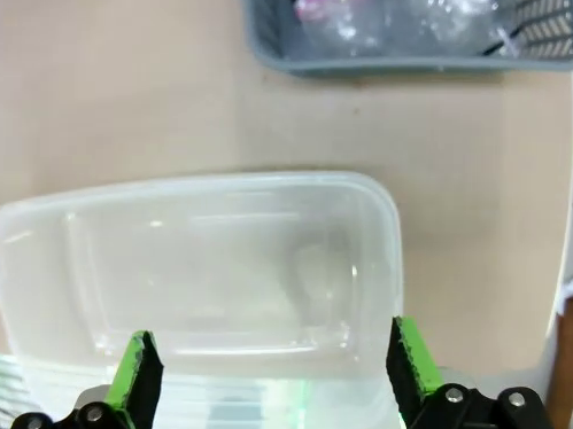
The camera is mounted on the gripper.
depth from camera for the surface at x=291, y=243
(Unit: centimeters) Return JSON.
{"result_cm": 37.0}
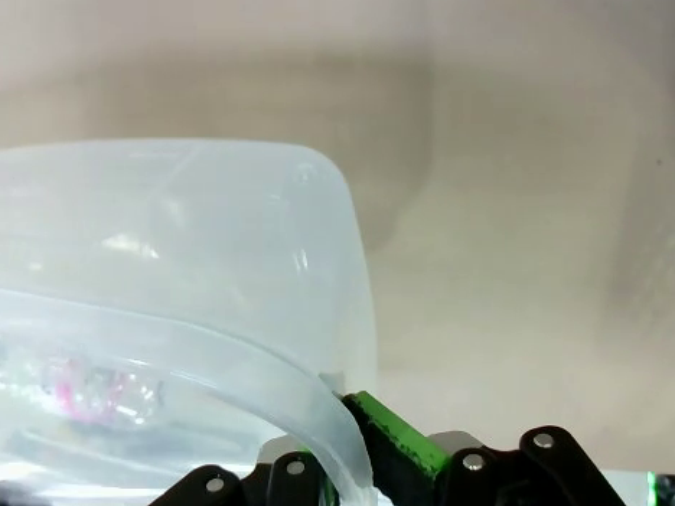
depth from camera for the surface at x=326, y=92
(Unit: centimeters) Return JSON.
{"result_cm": 24.9}
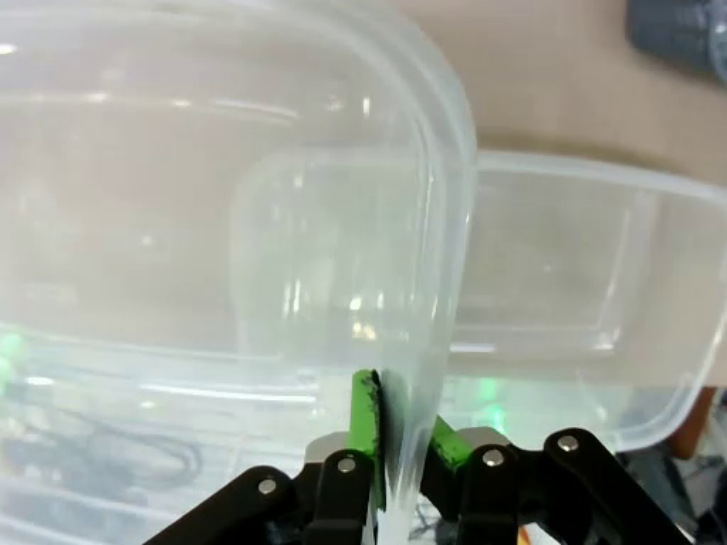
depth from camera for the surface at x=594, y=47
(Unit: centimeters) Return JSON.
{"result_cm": 31.0}
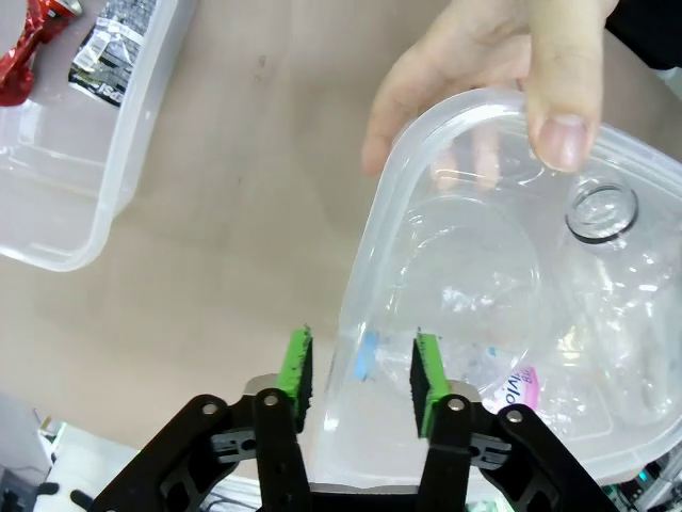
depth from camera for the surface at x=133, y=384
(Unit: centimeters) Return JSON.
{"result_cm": 34.5}
